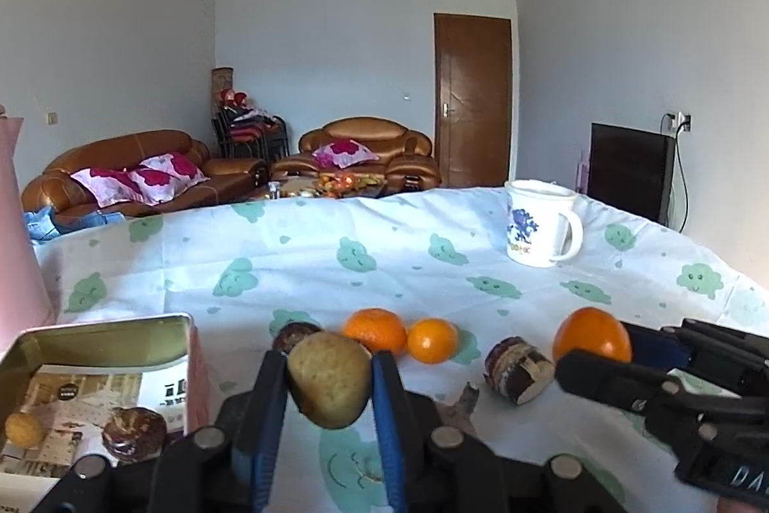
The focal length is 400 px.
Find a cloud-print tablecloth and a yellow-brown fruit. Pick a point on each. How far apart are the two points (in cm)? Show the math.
Cloud-print tablecloth: at (275, 261), depth ≈ 46.1 cm
Yellow-brown fruit: at (329, 377), depth ≈ 10.6 cm
Offset in the image plane ≈ 7.0 cm
Depth offset = 46.1 - 10.6 = 35.5 cm
Distance = √(offset in the image plane² + depth offset²) = √(7.0² + 35.5²) = 36.2 cm
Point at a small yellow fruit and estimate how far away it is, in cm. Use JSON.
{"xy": [24, 429], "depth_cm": 17.8}
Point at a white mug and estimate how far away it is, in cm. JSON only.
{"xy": [538, 222], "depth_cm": 43.4}
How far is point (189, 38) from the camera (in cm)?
372.0
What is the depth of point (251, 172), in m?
3.471
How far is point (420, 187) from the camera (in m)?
3.374
